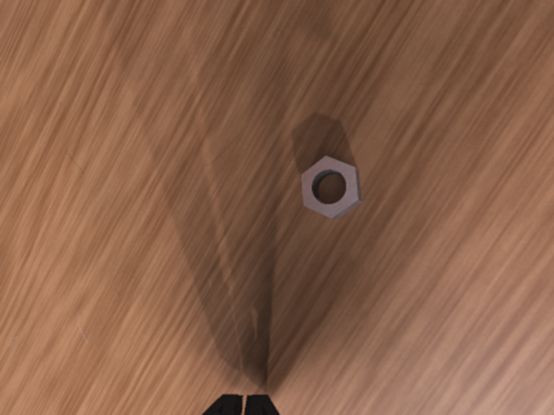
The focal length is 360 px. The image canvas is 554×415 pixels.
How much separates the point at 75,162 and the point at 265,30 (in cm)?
9.5

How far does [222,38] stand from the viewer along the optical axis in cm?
13.0

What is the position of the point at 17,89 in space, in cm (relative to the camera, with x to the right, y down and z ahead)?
(-12.1, -5.5, 16.7)

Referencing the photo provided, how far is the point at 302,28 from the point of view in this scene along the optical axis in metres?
0.12

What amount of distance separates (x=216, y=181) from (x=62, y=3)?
116mm

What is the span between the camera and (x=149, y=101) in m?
0.14

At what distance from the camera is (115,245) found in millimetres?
141

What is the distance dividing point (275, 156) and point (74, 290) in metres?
0.10

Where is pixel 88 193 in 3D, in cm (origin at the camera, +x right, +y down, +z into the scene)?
(-7.8, -0.6, 14.8)

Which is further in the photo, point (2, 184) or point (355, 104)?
point (2, 184)

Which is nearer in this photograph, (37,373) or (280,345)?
(280,345)

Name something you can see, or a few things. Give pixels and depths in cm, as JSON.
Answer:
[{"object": "nut", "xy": [315, 181], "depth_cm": 10.8}]

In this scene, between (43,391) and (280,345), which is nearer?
(280,345)

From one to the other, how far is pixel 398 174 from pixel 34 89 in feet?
0.54

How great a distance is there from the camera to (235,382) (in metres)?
0.12

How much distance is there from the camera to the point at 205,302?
0.12m

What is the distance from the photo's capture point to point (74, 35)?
0.16 metres

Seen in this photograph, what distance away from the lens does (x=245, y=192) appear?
12.3 centimetres
